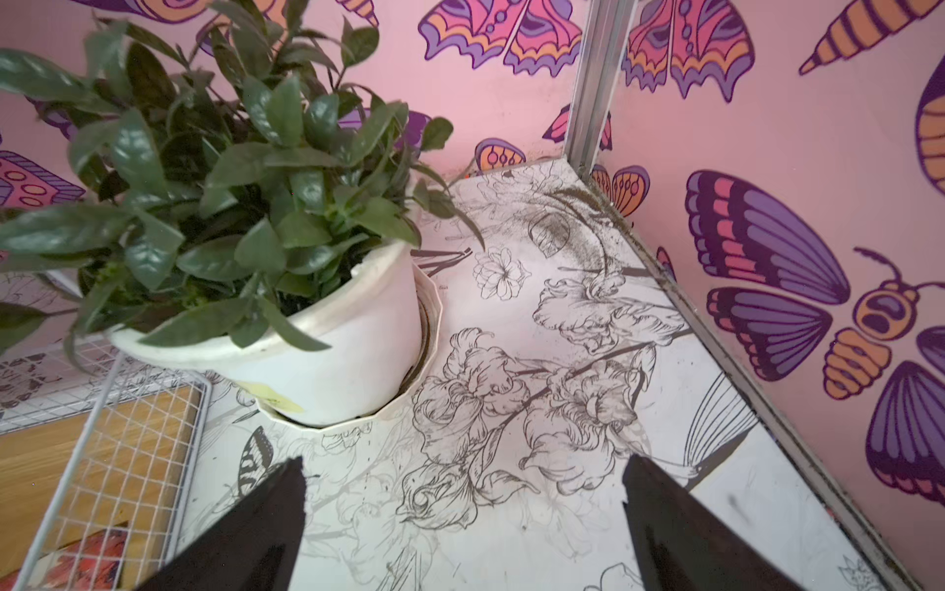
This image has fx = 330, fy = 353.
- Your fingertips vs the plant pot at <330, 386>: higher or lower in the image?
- Lower.
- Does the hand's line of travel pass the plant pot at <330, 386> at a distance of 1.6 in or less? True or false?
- False.
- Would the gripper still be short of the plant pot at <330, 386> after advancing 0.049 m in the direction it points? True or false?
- True.
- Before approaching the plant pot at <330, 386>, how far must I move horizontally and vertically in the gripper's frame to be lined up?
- Left 3.2 in, down 1.9 in.
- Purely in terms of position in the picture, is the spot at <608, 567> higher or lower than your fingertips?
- Lower.
